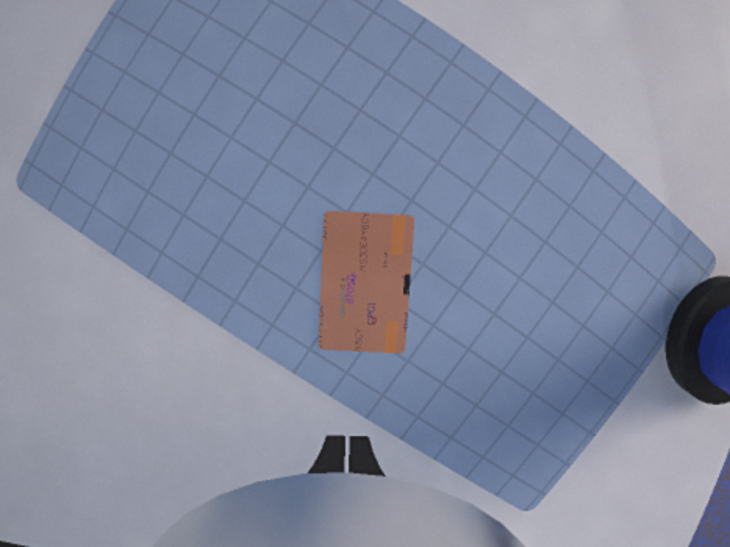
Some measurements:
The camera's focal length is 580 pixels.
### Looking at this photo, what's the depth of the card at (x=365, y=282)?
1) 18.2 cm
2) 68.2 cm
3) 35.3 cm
3

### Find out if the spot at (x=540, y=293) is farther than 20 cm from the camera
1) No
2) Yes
2

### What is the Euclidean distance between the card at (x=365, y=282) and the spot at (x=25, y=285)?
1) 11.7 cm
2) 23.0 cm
2

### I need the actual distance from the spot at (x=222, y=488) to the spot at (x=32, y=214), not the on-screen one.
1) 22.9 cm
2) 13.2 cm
1

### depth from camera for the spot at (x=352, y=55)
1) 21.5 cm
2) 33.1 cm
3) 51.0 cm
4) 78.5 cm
2

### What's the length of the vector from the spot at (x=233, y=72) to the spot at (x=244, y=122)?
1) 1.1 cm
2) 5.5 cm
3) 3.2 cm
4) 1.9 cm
3

